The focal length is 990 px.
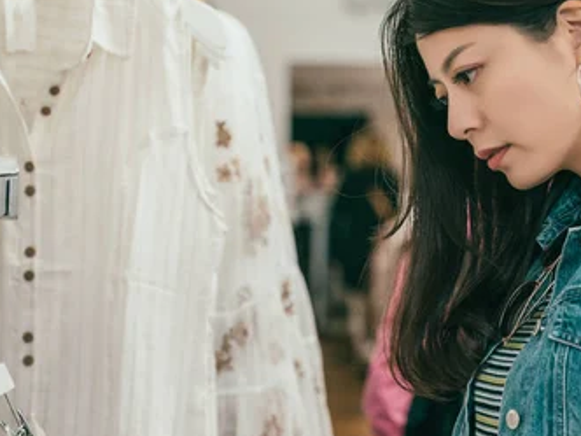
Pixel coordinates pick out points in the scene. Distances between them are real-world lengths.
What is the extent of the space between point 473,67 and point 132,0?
0.60 metres

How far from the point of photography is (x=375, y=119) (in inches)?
288

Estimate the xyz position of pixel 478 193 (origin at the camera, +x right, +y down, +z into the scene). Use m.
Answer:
(0.27, -0.03, 1.41)

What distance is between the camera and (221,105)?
5.95 ft

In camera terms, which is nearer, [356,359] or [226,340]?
[226,340]

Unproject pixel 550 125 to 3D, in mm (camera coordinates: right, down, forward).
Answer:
(291, -103, 1116)

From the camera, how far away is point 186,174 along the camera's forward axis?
4.98ft

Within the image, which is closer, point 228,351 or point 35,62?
point 35,62

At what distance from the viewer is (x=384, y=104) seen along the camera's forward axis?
7390mm

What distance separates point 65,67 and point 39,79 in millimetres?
53

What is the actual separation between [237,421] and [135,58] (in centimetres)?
70

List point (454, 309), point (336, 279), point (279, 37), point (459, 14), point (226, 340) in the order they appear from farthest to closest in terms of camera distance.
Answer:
point (336, 279), point (279, 37), point (226, 340), point (454, 309), point (459, 14)

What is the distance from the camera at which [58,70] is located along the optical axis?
151 centimetres

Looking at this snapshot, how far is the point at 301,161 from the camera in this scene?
7.58 m

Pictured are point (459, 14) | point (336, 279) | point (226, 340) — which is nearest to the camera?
point (459, 14)

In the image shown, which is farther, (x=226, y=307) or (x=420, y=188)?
(x=226, y=307)

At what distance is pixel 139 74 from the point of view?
1.50 m

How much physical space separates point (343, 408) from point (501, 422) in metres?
5.16

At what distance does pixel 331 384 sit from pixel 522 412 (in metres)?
5.93

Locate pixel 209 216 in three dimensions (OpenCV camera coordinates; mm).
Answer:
(-128, -3, 1549)

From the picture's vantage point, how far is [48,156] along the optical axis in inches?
57.6

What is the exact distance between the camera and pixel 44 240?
1.46 m

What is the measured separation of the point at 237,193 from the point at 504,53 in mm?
824
